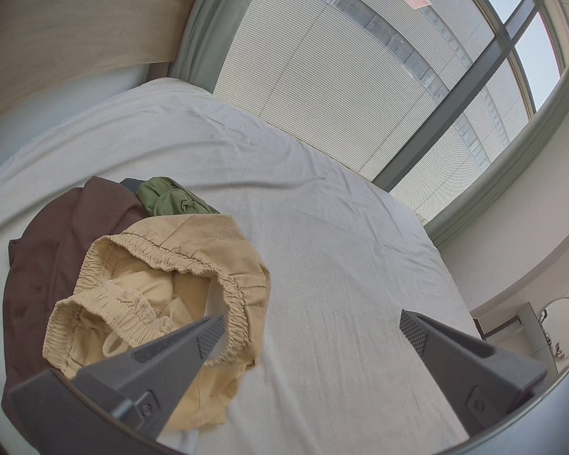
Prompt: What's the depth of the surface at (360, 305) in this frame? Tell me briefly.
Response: Close to 0.419 m.

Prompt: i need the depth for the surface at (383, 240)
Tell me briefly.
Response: Around 0.710 m.

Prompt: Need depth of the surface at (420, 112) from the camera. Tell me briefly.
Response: 0.999 m or so.

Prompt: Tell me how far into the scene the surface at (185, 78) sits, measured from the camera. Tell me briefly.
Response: The depth is 0.783 m.

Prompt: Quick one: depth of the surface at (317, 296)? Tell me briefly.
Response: I'd say 0.384 m.

